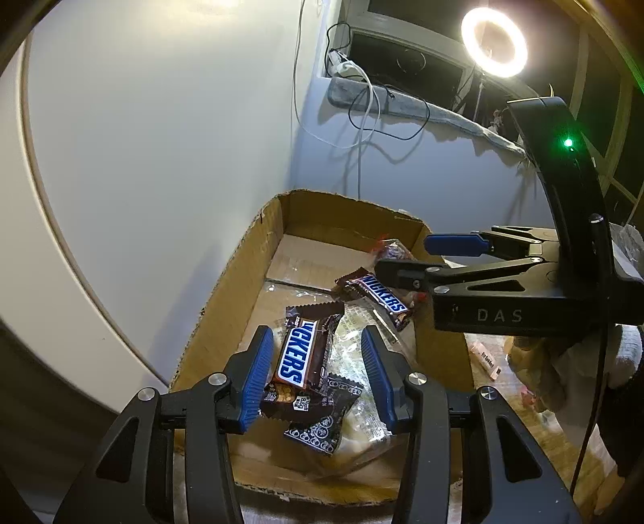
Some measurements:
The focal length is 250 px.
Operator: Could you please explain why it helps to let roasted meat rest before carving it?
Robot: Resting lets the juices settle back through the meat, so less is lost when it is cut.
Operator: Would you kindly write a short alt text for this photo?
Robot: Black robotic grippers with blue tips are positioned around an open box of wrapped snacks, with a bright light near a window behind.
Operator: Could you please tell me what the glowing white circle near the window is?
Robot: A ring light
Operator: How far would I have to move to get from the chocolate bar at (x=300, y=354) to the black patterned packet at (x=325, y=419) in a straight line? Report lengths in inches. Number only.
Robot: 1.5
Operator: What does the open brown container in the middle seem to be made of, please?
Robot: It seems to be made of cardboard.
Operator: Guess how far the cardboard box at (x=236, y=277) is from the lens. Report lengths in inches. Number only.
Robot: 7.0
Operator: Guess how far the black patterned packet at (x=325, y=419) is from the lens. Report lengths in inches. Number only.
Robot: 4.5
